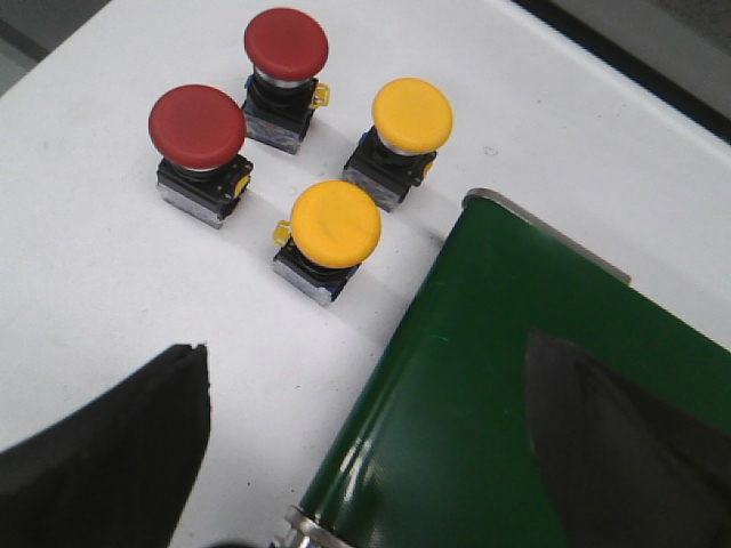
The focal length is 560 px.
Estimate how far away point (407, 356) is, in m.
0.225
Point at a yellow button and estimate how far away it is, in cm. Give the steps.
Location: (336, 217)
Opposite edges: (291, 224), (379, 224)
Apparent size = 379 − 291 = 88 px
Real size ≈ 3.6 cm
Depth = focal length × real size ÷ apparent size = 560 × 3.6 ÷ 88 = 22.9 cm
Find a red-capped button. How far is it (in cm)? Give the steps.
Location: (197, 122)
Opposite edges: (152, 112), (242, 141)
Apparent size = √((242 − 152)² + (141 − 112)²) = 95 px
Real size ≈ 3.7 cm
Depth = focal length × real size ÷ apparent size = 560 × 3.7 ÷ 95 = 21.8 cm
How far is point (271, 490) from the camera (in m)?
0.259
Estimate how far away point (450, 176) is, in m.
0.334
